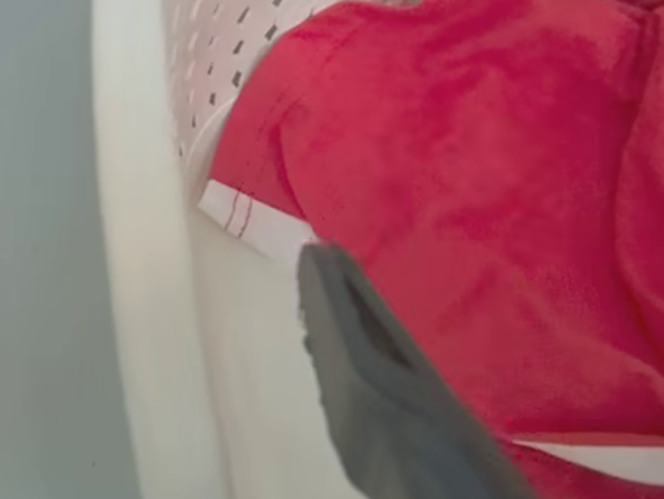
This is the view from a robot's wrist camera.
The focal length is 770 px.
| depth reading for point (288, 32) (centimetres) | 22.3 |
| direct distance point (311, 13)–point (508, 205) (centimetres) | 8.0 |
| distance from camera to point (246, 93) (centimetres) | 21.6 |
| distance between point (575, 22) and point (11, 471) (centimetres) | 22.7 |
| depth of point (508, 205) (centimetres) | 23.6 |
